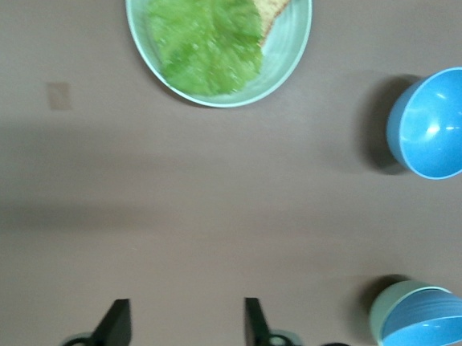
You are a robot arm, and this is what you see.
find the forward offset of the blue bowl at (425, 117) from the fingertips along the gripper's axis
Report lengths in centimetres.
approx. 26.4 centimetres
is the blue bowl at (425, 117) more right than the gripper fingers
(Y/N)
Y
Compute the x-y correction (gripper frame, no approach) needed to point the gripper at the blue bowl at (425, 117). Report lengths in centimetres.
30.2 centimetres right and 14.4 centimetres up
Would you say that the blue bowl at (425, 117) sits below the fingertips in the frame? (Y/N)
N
